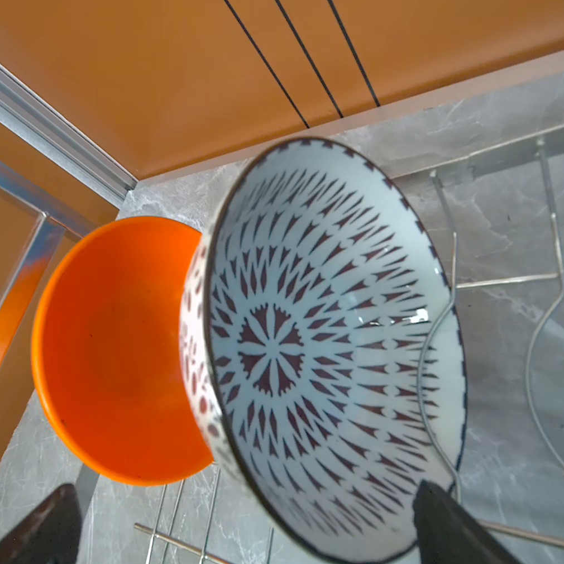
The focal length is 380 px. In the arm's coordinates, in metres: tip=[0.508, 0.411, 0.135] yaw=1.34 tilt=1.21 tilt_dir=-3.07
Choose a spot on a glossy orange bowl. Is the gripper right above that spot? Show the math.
Glossy orange bowl: pixel (105, 357)
Going straight down, the gripper lands at: (401, 536)
Gap right in the image ~ -0.079 m
Gap up in the image ~ 0.062 m
Image right, in the arm's axes = (cos(yaw), sin(yaw)) = (cos(1.34), sin(1.34)) = (0.229, 0.973)
Image up, in the arm's axes = (-sin(yaw), cos(yaw)) = (-0.973, 0.229)
Move = gap right * image right + gap up * image up = -0.079 * (0.229, 0.973) + 0.062 * (-0.973, 0.229) = (-0.078, -0.063) m
Target = tip + move = (0.508, 0.411) + (-0.078, -0.063) = (0.430, 0.348) m
Length of the move = sqrt((-0.078)**2 + (-0.063)**2) = 0.100 m
Lined up (within 0.02 m)? 0.100 >= 0.02, so no
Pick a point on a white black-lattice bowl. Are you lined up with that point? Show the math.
White black-lattice bowl: pixel (326, 357)
Going straight down, the gripper lands at: (401, 536)
Gap right in the image ~ 0.007 m (measured parallel to the ground, though from here the point appears left of the landing spot)
Gap up in the image ~ 0.054 m
Image right, in the arm's axes = (cos(yaw), sin(yaw)) = (cos(1.34), sin(1.34)) = (0.229, 0.973)
Image up, in the arm's axes = (-sin(yaw), cos(yaw)) = (-0.973, 0.229)
Move = gap right * image right + gap up * image up = 0.007 * (0.229, 0.973) + 0.054 * (-0.973, 0.229) = (-0.051, 0.019) m
Target = tip + move = (0.508, 0.411) + (-0.051, 0.019) = (0.457, 0.430) m
Length of the move = sqrt((-0.051)**2 + 0.019**2) = 0.054 m
Lined up (within 0.02 m)? 0.054 >= 0.02, so no
